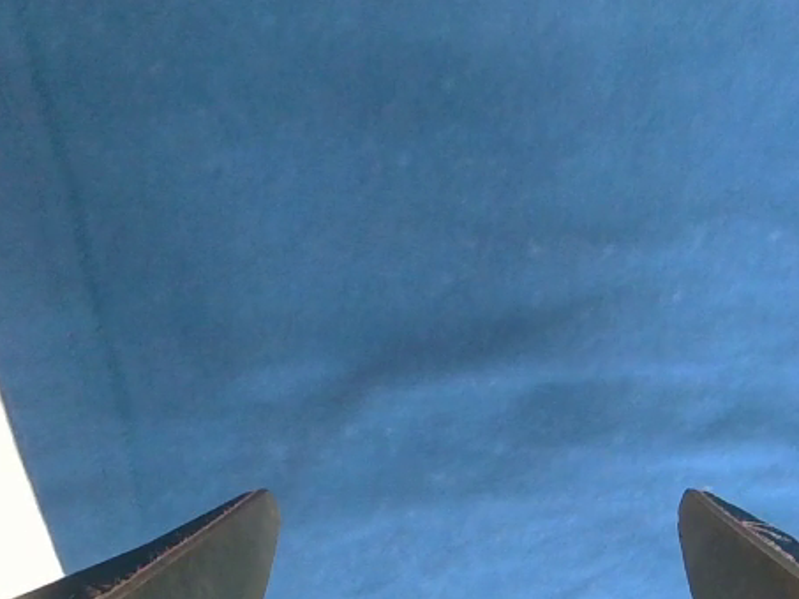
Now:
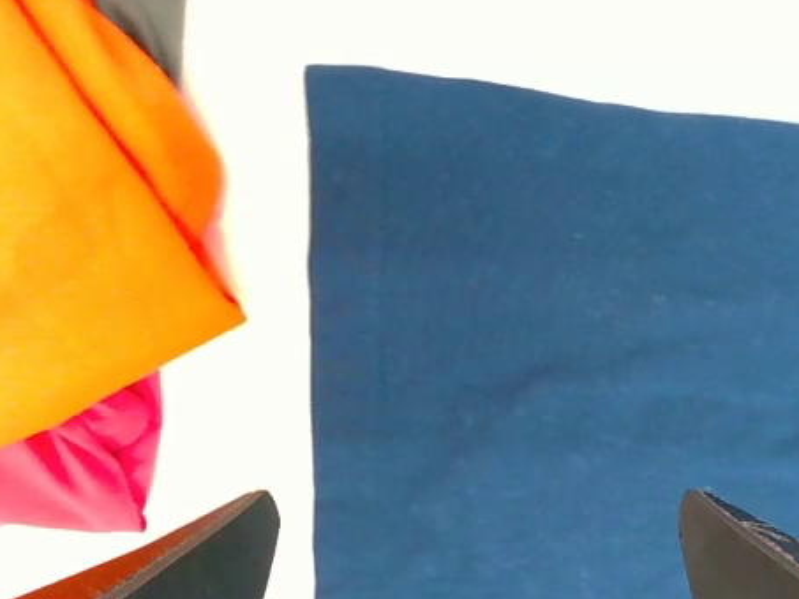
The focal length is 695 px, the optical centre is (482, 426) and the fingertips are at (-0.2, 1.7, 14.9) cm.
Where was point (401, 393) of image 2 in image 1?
[161, 425]
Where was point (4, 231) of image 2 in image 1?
out of view
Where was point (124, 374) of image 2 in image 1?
out of view
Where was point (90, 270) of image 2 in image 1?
out of view
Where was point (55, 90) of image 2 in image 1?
out of view
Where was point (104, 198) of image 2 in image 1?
out of view
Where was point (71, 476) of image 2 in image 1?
out of view
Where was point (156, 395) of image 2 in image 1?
out of view
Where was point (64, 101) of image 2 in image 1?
out of view
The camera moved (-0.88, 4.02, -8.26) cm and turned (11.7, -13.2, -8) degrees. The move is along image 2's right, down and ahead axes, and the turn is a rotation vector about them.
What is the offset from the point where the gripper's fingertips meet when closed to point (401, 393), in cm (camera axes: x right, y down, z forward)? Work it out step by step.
Match in image 1: (161, 425)
Lens distortion: small
With the camera's turn undone = (161, 425) rotated by (-11.7, 13.2, 8) degrees = (330, 532)
Shift in y = 532 - 393 = 139 px
Pixels from centre = 532 - 426 = 106 px
Depth = (focal length * move down - pixels from centre * move ahead) / shift = (695 * 4.02 - 106 * (-8.26)) / 139 = (2793.9 - (-875.56)) / 139 = 3669.46 / 139 = 26.4 cm
Right of the camera = (x - centre x) * depth / focal length = (401 - 482) * 26.4 / 695 = -3.1 cm
Down from the camera = (y - centre y) * depth / focal length = (393 - 426) * 26.4 / 695 = -1.3 cm
Offset = (right, down, depth) - fingertips = (-3.1, -1.3, 26.4) - (-0.2, 1.7, 14.9) = (-2.9, -3.0, 11.5) cm
If I closed now, would that point be between the fingertips? no
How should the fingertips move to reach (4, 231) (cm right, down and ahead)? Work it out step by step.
Match in image 1: out of view, so can't triangulate
Depth by eye ≈ 19.9 cm
Right of the camera ≈ -13.9 cm
Down from the camera ≈ -5.7 cm
Offset = (right, down, depth) - fingertips = (-13.9, -5.7, 19.9) - (-0.2, 1.7, 14.9) = (-13.7, -7.4, 5.0) cm
If I closed now, would that point be between the fingertips? no
